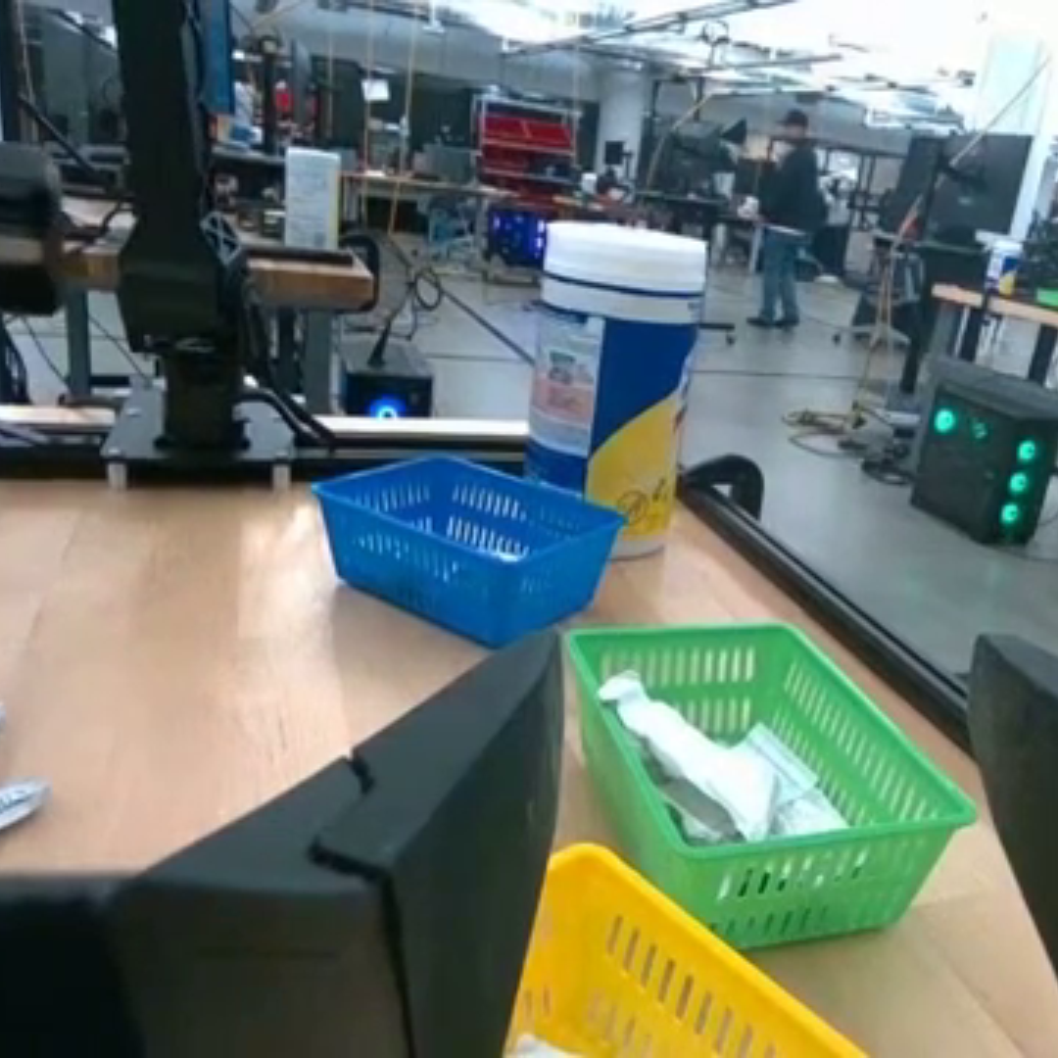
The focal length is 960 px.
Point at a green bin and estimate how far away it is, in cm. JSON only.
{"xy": [777, 891], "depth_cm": 33.6}
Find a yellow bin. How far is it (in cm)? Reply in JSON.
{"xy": [642, 985], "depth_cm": 26.9}
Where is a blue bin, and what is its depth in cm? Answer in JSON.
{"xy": [418, 539], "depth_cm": 52.6}
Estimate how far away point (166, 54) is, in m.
0.56
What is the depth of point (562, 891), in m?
0.28
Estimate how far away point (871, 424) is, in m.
3.95
